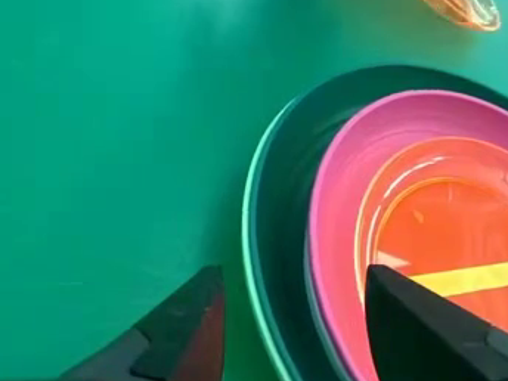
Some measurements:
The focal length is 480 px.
the dark green plate at x=312, y=118 left/right of gripper:
Right.
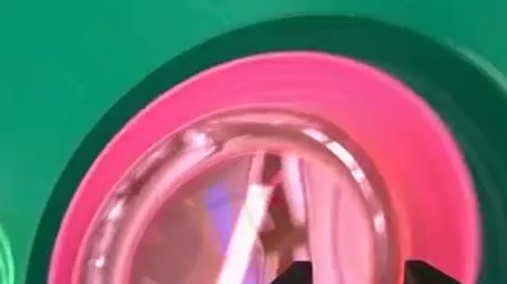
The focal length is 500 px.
the pink plate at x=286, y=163 left/right of gripper:
Left.
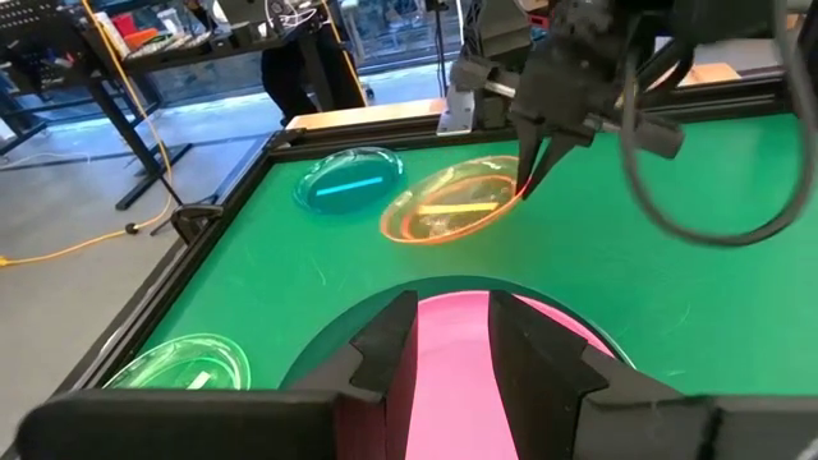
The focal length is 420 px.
the pink dish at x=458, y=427 left/right of gripper:
Right.
